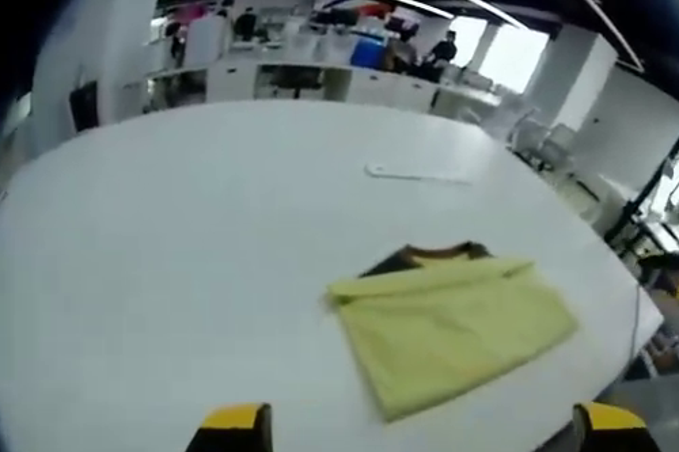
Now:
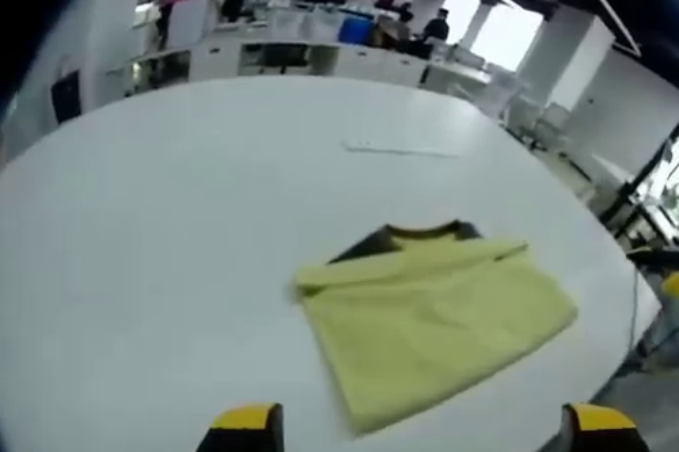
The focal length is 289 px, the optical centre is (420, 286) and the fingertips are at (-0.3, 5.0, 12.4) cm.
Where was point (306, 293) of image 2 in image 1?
[341, 302]
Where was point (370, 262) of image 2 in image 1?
[395, 277]
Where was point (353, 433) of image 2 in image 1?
[381, 422]
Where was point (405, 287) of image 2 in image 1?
[426, 299]
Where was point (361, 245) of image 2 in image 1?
[386, 262]
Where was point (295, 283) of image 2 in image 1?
[331, 294]
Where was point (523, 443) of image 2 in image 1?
[532, 433]
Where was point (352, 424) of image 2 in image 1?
[381, 414]
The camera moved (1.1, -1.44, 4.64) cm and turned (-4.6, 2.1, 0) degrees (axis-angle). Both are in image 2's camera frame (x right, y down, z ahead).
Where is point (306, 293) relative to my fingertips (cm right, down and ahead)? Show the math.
In image 1: (341, 302)
Lens distortion: too large to triangulate
Depth ≈ 28.2 cm
Right of the camera ≈ -11.8 cm
Down from the camera ≈ 0.6 cm
Offset = (right, down, depth) − fingertips = (-11.8, 0.6, 28.2) − (-0.3, 5.0, 12.4) = (-11.5, -4.4, 15.8) cm
Is that point where the fingertips would close? no
